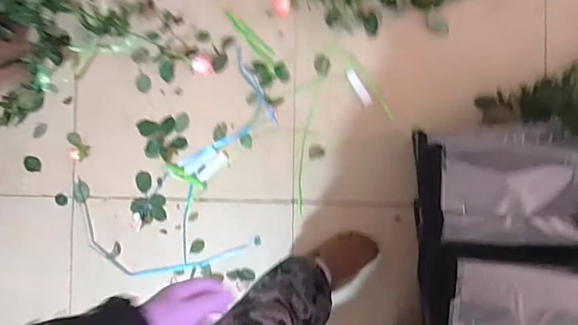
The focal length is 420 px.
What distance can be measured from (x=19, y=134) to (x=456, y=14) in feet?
3.739

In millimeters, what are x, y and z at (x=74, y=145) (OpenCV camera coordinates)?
(-551, -46, 1121)

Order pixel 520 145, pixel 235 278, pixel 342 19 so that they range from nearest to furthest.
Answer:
1. pixel 520 145
2. pixel 342 19
3. pixel 235 278

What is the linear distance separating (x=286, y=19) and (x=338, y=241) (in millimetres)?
546

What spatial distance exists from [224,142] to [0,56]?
0.633 meters

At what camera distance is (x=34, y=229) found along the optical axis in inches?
45.31

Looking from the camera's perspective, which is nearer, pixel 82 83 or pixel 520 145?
pixel 520 145

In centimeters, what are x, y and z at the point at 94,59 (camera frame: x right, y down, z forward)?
(-49.8, -26.7, 110.7)

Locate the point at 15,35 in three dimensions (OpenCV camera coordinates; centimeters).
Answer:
(-69.7, -32.7, 111.0)

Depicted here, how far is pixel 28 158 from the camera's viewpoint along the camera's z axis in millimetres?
1151

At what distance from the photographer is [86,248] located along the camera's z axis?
1132mm

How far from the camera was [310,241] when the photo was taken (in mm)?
1024

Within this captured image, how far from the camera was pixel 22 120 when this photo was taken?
1.144m

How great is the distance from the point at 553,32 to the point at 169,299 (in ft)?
3.026

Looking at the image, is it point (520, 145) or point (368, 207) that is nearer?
point (520, 145)

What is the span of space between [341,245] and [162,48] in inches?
24.52

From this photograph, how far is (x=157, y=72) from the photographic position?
107.4 centimetres

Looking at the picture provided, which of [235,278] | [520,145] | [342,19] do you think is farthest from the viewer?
[235,278]

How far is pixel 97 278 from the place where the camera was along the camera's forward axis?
1121 millimetres

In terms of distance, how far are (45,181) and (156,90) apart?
15.37 inches

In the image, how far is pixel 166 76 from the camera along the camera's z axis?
107.3cm

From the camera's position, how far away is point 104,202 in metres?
1.120
